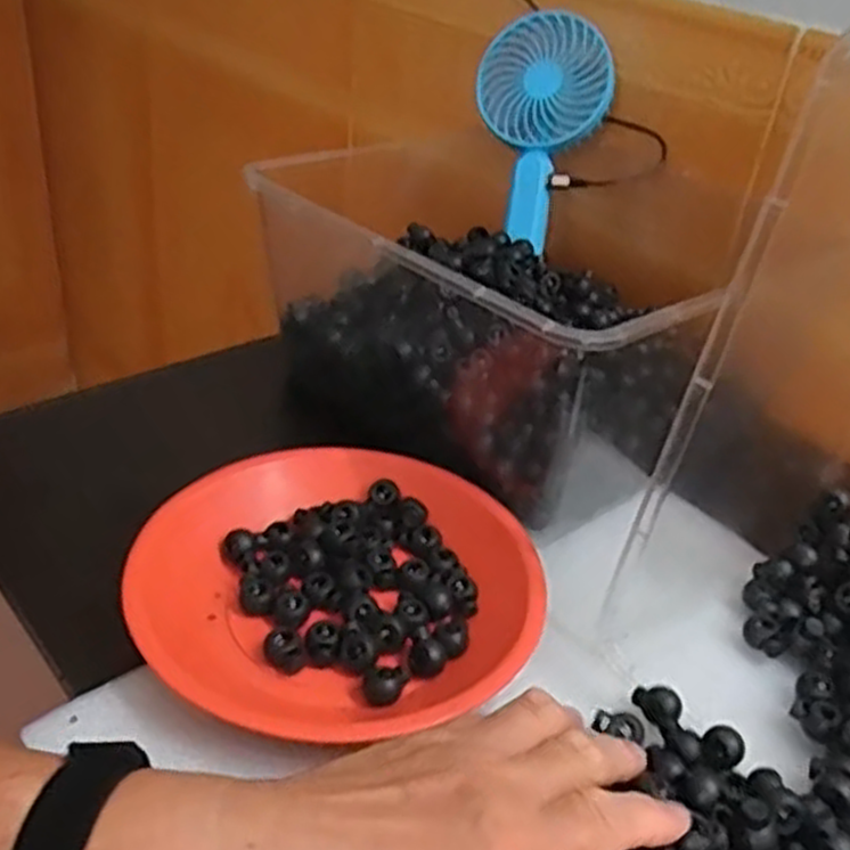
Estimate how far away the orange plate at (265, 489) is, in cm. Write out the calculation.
Edge pixels: (119, 596), (547, 596)
True size ≈ 21.3 cm
Apparent size = 547 − 119 = 428 px
Focal length ≈ 890 px
Distance from the camera = focal length × true size / apparent size = 890 × 21.3 / 428 = 44.3 cm
